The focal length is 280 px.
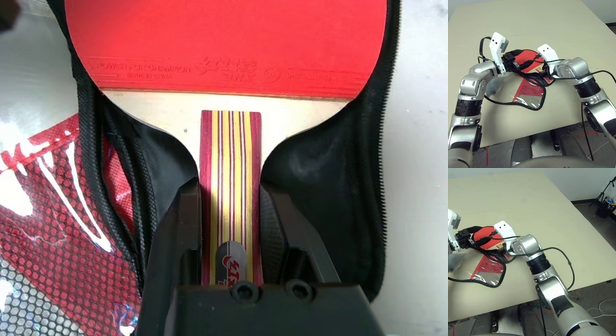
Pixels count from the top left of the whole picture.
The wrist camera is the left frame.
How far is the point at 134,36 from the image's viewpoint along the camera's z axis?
0.395ft

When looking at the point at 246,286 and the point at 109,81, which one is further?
the point at 109,81

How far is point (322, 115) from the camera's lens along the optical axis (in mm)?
128

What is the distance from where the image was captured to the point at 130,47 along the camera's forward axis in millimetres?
120

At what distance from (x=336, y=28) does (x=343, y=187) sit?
0.252 feet

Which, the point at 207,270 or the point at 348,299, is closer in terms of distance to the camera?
the point at 348,299

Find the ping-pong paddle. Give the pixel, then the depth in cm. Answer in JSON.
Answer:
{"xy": [228, 105], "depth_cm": 12.9}

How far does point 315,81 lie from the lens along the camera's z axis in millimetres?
128

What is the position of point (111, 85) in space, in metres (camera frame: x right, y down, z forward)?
(-0.050, -0.036, 0.121)

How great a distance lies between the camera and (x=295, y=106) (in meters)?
0.13

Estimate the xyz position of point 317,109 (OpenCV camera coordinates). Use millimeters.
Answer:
(43, -27, 129)

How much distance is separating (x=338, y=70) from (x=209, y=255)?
4.02 inches

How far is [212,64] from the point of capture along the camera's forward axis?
0.12 metres

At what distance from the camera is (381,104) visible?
143 mm

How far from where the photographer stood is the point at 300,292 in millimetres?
67

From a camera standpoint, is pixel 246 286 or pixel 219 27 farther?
pixel 219 27

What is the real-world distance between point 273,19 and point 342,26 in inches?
1.26

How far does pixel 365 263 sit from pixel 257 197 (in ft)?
0.23
